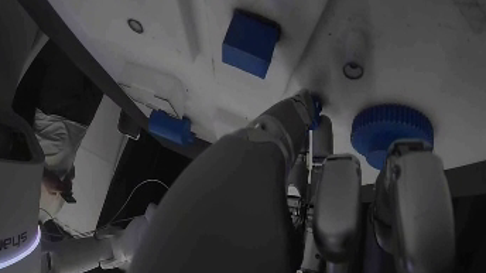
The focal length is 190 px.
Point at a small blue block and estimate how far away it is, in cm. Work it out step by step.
Pixel: (249, 43)
Endpoints: (225, 35), (272, 52)
Size in pixels = √((272 − 225)² + (52 − 35)²) = 50 px
Real size ≈ 2.0 cm
Distance = focal length × real size ÷ size in pixels = 190 × 2.0 ÷ 50 = 7.6 cm
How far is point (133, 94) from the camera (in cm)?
18.5
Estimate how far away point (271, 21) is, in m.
0.08
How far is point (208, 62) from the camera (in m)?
0.13
